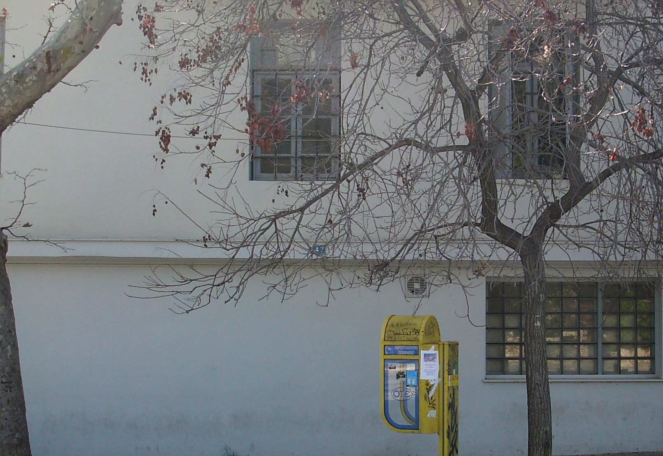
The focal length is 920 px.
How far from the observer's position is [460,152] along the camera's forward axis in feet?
31.1

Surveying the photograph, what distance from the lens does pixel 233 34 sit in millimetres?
10210

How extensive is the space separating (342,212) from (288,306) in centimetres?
296

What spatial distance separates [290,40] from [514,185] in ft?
11.6

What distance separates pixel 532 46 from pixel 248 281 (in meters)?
5.02

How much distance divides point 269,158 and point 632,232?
521cm

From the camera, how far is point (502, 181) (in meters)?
9.57

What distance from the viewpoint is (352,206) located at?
10604 mm

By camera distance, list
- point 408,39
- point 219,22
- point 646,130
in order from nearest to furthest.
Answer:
point 646,130, point 408,39, point 219,22

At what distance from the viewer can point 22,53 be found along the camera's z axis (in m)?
12.4

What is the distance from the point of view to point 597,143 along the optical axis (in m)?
8.11

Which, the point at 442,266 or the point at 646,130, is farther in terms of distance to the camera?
the point at 442,266

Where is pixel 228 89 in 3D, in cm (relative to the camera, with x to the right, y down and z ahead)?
(-132, -180, 1208)

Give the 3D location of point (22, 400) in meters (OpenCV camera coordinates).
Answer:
(-3.23, 1.81, 10.05)

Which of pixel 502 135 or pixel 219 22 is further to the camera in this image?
pixel 219 22

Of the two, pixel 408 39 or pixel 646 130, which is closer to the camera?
pixel 646 130

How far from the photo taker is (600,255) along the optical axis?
9045 mm

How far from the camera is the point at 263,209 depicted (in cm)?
1199

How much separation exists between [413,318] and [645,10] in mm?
4194

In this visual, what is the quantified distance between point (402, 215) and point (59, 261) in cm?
443

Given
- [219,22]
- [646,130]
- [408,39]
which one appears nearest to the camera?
[646,130]

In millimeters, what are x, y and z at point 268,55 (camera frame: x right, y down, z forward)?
(-826, -2285, 12264)

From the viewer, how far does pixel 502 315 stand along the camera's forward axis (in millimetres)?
12115
